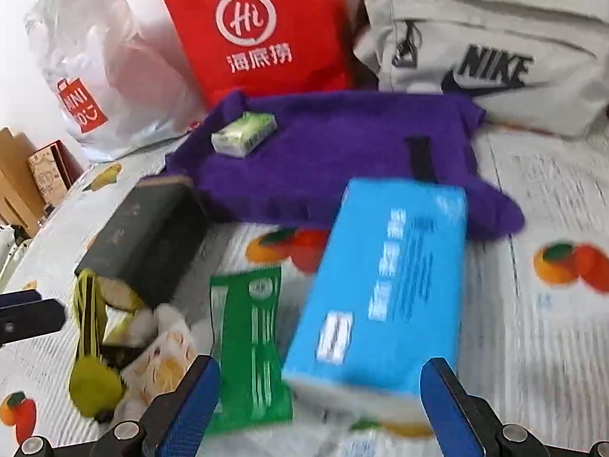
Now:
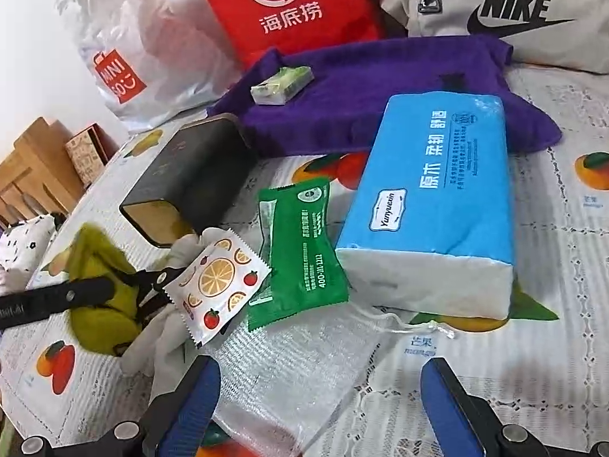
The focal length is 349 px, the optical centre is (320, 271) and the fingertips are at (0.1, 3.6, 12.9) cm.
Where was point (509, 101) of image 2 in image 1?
[474, 188]
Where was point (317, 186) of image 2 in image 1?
[269, 276]
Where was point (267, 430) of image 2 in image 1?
out of view
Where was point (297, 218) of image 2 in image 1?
[247, 317]
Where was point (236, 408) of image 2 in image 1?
out of view
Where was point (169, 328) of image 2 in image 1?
[128, 412]
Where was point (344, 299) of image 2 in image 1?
[289, 417]
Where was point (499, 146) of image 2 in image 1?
[456, 260]
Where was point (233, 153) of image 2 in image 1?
[187, 221]
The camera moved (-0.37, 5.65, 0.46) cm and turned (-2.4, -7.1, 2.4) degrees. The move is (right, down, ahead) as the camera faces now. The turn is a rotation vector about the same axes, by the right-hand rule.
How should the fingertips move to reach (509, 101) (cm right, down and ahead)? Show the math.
Same point in image 1: (474, 188)
Lens distortion: too large to triangulate
Depth by eye ≈ 23.2 cm
Right of the camera ≈ 15.6 cm
Down from the camera ≈ -14.0 cm
Offset = (right, down, depth) - fingertips = (15.6, -14.0, 23.2) - (0.1, 3.6, 12.9) = (15.5, -17.6, 10.3) cm
If I closed now, would that point be between the fingertips? no
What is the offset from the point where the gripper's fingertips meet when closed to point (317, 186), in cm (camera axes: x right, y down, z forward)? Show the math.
Same point in image 1: (269, 276)
Lens distortion: small
Without the rotation = (269, 276) rotated by (2.4, 7.1, -2.4) degrees = (313, 263)
Parallax in y = 263 - 186 = 77 px
Pixels from centre = 263 - 271 = -8 px
Depth = (focal length × move down - pixels from centre × move ahead) / parallax = (349 × 5.65 - (-8) × 0.46) / 77 = (1971.85 - (-3.68)) / 77 = 1975.53 / 77 = 25.7 cm
Right of the camera ≈ -0.2 cm
Down from the camera ≈ -6.4 cm
Offset = (right, down, depth) - fingertips = (-0.2, -6.4, 25.7) - (0.1, 3.6, 12.9) = (-0.3, -10.0, 12.8) cm
If I closed now, would that point be between the fingertips? no
